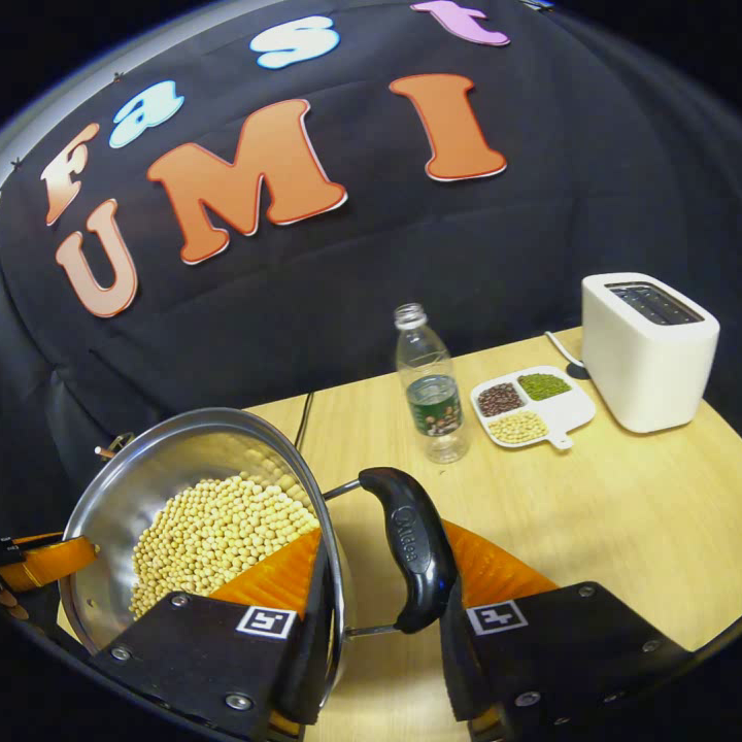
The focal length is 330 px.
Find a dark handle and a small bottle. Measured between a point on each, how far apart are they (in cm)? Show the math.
Dark handle: at (417, 537), depth ~ 10.2 cm
Small bottle: at (422, 351), depth ~ 32.8 cm
Offset in the image plane ~ 9.9 cm
Depth offset = 32.8 - 10.2 = 22.6 cm
Total distance = sqrt(offset in the image plane**2 + depth offset**2) = sqrt(9.9**2 + 22.6**2) = 24.7 cm
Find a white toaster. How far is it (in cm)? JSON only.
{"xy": [650, 331], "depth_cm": 24.8}
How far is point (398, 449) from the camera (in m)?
0.45
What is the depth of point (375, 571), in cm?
28.7
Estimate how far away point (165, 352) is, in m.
0.65
